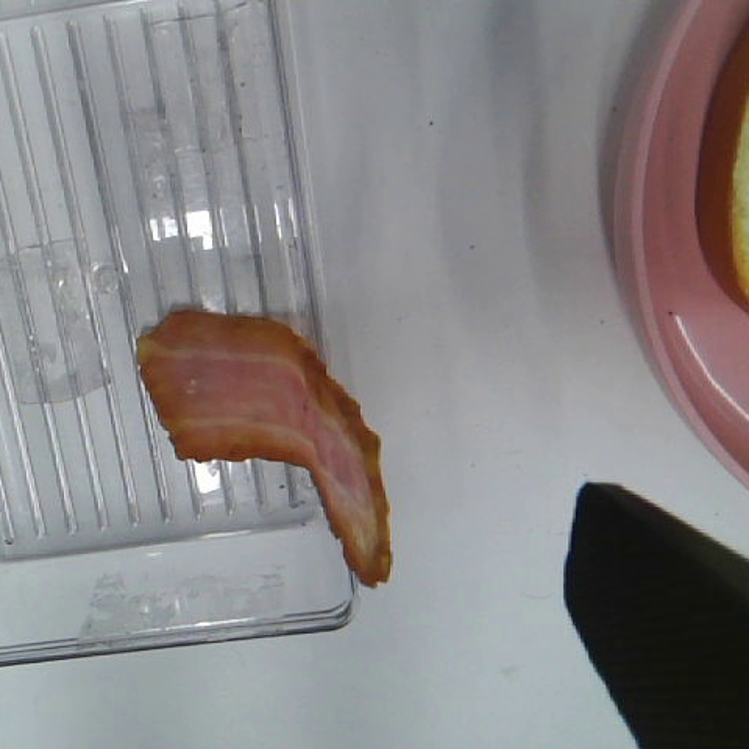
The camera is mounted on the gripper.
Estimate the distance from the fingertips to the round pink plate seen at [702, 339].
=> roughly 7.0 in
